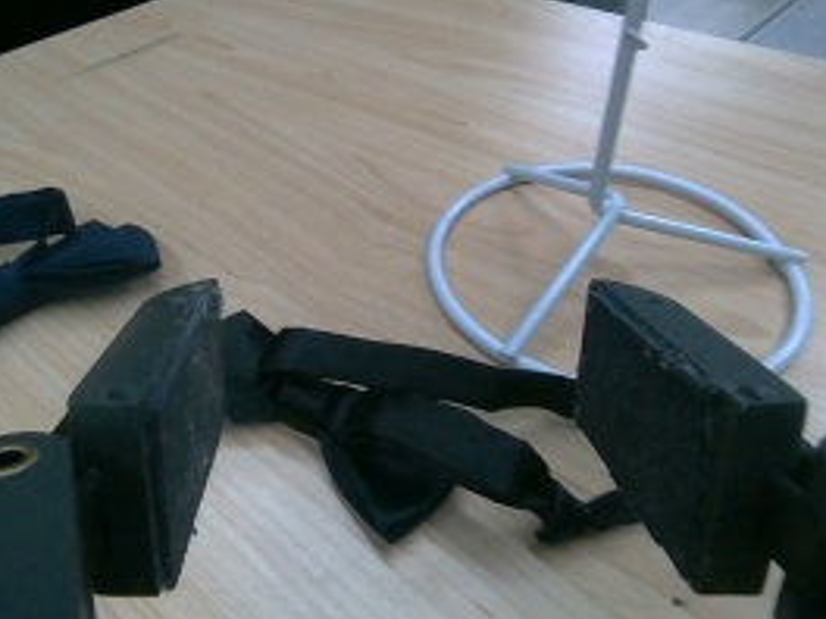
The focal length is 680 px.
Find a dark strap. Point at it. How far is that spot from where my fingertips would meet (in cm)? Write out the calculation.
Where the fingertips would meet: at (402, 336), depth ~ 11.2 cm
Dark strap: at (367, 395), depth ~ 19.5 cm
Forward = object depth - fingertip depth = 19.5 - 11.2 = 8.3 cm
Right of the fingertips ~ -0.3 cm
Down from the fingertips ~ 2.2 cm
Total distance = sqrt(forward**2 + right**2 + down**2) = sqrt(8.3**2 + (-0.3)**2 + 2.2**2) = 8.6 cm
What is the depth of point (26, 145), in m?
0.359
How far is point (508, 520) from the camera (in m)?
0.184
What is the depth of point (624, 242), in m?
0.271
